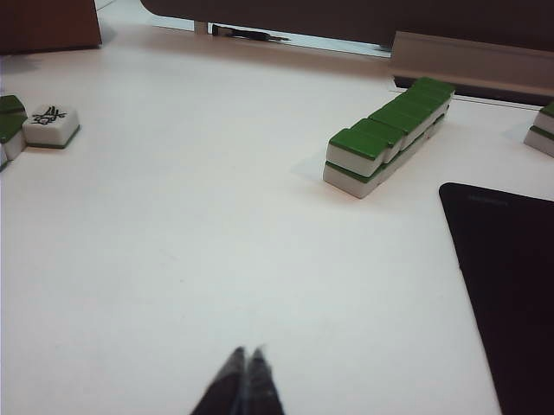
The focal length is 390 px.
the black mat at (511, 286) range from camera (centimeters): 28.1
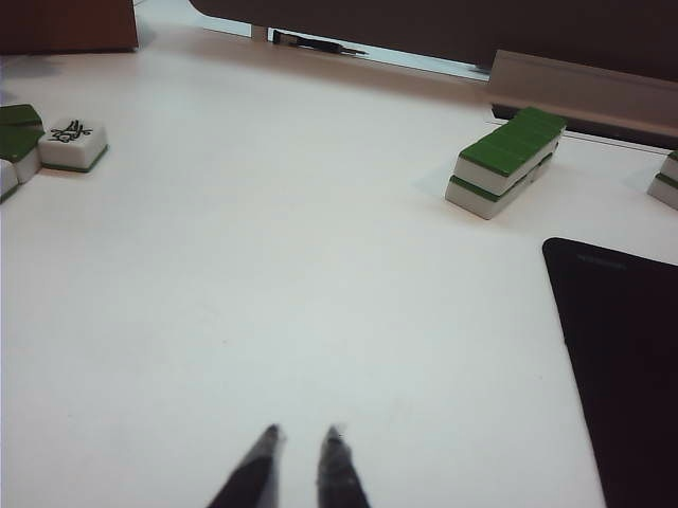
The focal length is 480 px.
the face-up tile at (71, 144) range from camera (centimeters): 34.8
